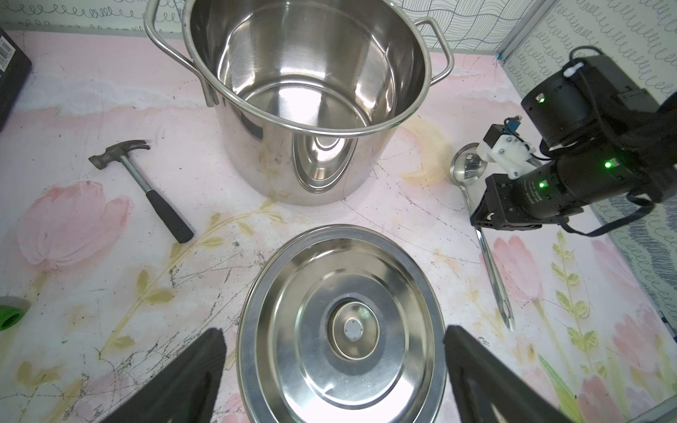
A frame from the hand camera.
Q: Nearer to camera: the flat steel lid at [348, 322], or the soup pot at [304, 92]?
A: the flat steel lid
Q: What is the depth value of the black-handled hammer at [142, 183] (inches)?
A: about 12.3 in
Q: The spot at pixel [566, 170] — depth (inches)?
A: about 9.8 in
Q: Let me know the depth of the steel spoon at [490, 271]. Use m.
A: about 0.376 m
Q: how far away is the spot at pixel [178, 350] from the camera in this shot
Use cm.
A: about 26.2 cm
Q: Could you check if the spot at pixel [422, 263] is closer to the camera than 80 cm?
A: yep
